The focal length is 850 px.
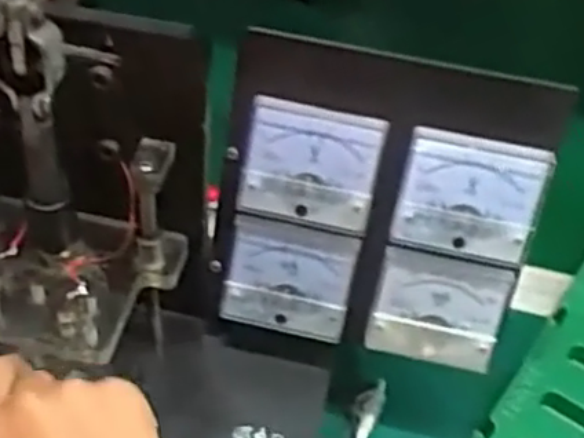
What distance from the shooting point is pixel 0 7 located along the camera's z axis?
311 mm

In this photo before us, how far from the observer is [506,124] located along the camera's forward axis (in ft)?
1.297

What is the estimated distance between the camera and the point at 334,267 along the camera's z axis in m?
0.434

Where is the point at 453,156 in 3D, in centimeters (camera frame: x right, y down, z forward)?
(7.5, -2.9, 40.2)

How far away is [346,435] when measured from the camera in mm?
495

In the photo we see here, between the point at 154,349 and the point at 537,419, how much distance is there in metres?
0.224

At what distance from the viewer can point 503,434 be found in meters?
0.494

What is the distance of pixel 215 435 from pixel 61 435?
0.418ft

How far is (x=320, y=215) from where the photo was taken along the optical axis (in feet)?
1.380

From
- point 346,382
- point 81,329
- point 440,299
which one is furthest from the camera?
point 346,382

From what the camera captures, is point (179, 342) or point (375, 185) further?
point (179, 342)

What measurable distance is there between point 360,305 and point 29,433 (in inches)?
7.29

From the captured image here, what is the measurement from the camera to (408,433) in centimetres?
50.4

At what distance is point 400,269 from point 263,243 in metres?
0.070

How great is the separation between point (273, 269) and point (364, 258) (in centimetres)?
4.7

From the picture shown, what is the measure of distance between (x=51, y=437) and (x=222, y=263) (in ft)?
0.492

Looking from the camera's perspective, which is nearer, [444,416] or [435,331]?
[435,331]

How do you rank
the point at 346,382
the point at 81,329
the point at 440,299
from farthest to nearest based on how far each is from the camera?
1. the point at 346,382
2. the point at 440,299
3. the point at 81,329

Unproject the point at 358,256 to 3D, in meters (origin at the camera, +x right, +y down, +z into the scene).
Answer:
(0.033, 0.019, 0.430)

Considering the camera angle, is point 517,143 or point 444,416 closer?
point 517,143

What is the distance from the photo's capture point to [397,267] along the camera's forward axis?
1.411 ft

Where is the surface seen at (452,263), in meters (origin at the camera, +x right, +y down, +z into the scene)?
(0.079, 0.022, 0.425)

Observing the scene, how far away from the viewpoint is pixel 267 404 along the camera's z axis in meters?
0.450
